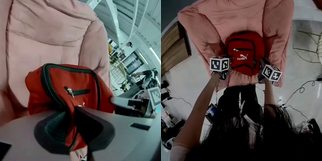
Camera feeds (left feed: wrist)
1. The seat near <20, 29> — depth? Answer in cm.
About 10.5 cm.
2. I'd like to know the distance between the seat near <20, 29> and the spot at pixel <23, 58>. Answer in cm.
It comes to 9.4 cm.
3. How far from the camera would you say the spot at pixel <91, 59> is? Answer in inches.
Somewhere near 13.5 in.
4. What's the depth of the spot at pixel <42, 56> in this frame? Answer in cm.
Approximately 21.2 cm.
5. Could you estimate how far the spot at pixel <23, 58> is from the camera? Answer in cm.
Somewhere near 15.4 cm.
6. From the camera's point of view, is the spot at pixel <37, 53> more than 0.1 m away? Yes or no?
yes
